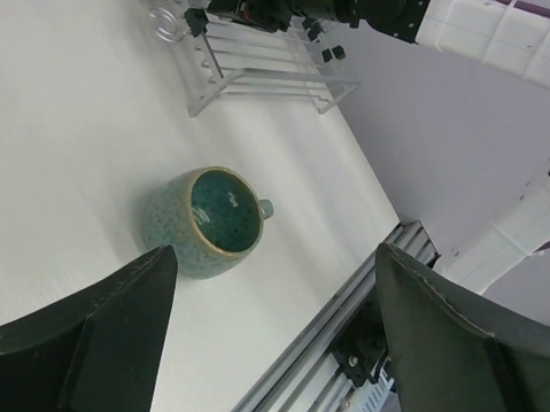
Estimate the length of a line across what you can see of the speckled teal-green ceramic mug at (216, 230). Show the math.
Real span ~ 10.1 cm
Edges: (164, 185), (246, 256)
Apparent span = sqrt((246 - 164)**2 + (256 - 185)**2) = 108 px
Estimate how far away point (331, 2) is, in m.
0.469
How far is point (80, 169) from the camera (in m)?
0.429
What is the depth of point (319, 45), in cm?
78.6
